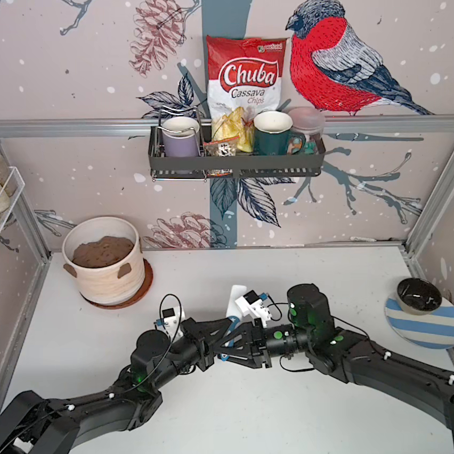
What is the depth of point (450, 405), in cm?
47.1
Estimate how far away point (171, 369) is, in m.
0.718
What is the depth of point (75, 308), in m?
1.100
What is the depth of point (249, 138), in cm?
87.4
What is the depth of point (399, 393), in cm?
54.7
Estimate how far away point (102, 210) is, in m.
1.177
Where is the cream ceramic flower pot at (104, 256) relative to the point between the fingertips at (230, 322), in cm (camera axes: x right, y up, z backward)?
-33.4, 15.4, -26.1
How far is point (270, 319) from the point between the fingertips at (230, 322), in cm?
9.0
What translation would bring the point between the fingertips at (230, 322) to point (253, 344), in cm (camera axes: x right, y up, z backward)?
3.6, -2.9, 10.1
